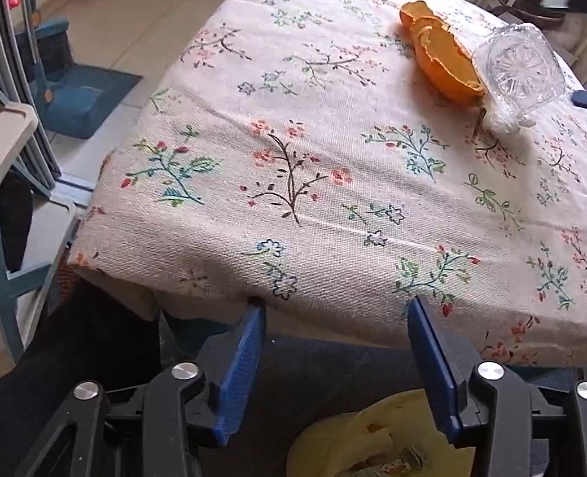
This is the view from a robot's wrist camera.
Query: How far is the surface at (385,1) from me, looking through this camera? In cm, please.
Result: 29.5 centimeters
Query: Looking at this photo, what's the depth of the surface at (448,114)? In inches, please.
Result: 8.2 inches
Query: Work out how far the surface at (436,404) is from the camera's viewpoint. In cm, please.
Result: 7.6 centimeters
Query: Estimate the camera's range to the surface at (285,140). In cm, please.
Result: 15.7 centimeters
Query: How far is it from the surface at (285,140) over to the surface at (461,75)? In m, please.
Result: 0.147 meters
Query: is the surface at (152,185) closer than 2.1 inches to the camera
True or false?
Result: false
